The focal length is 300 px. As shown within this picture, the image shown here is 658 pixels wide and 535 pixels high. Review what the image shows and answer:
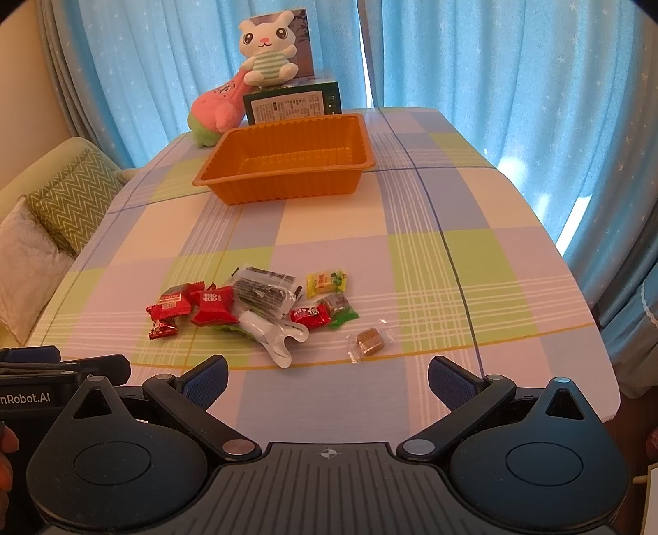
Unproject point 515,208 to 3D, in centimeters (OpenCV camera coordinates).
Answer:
(28.8, -11.7, 40.1)

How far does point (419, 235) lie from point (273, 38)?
1.688 feet

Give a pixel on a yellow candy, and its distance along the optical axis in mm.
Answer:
(326, 282), 324 mm

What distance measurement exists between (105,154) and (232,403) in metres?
1.570

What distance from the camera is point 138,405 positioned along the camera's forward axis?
7.4cm

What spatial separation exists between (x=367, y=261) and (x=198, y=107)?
60.3 centimetres

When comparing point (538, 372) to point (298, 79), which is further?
point (298, 79)

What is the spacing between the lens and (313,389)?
260mm

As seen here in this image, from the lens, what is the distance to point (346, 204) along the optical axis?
44.0 centimetres

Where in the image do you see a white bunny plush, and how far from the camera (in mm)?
[267, 49], 497 mm

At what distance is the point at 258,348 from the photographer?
0.295 meters

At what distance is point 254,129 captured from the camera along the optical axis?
53.2cm

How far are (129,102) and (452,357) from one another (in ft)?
4.998

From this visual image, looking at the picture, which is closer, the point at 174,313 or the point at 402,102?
the point at 174,313

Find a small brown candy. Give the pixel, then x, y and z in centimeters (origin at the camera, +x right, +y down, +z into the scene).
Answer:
[370,340], at (3.8, 5.1, 27.6)

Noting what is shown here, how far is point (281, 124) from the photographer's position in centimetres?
52.7

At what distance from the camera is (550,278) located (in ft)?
1.006

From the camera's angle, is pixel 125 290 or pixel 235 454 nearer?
pixel 235 454

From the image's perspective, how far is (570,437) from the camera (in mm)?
48

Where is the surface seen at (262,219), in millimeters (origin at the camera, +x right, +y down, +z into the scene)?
(-95, -95, 439)
